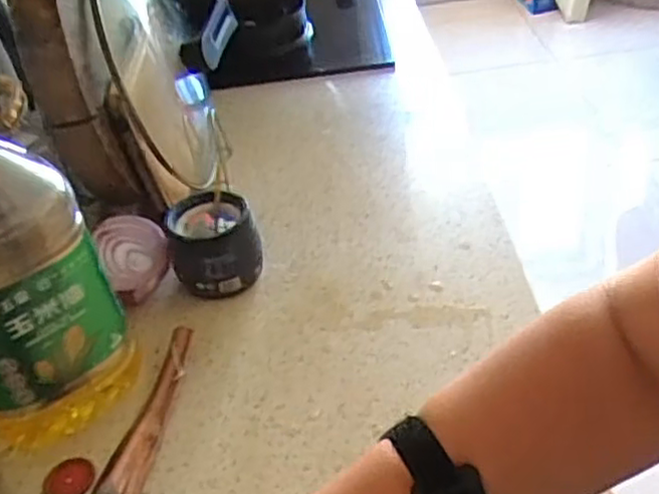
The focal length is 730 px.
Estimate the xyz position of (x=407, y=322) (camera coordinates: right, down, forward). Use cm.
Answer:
(8.4, 8.2, 78.4)

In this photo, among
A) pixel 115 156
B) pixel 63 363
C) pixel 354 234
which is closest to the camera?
pixel 63 363

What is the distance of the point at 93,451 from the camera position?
711mm

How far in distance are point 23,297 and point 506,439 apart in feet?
1.423

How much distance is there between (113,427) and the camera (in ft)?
2.402

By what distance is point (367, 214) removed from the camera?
94.7cm

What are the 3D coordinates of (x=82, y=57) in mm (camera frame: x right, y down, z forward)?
(-268, -206, 802)

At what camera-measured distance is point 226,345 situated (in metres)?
0.802

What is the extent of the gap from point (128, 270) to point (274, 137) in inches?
16.09

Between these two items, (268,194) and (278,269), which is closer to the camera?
(278,269)

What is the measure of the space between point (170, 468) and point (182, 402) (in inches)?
3.13

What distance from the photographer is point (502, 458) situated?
0.360 metres

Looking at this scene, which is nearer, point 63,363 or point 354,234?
point 63,363

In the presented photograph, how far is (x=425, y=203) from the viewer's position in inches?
37.18

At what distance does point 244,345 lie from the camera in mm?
797

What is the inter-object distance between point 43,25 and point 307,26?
0.761 metres

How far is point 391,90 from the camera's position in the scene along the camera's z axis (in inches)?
50.30

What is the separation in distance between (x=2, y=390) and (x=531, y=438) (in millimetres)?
492

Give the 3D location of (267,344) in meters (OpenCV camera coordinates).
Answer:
(-0.066, 0.106, 0.790)

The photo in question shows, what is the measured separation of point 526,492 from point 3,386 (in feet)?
1.587

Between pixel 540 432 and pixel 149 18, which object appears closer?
pixel 540 432

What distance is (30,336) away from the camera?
0.637 m

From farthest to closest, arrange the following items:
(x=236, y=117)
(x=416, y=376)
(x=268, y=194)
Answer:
(x=236, y=117), (x=268, y=194), (x=416, y=376)
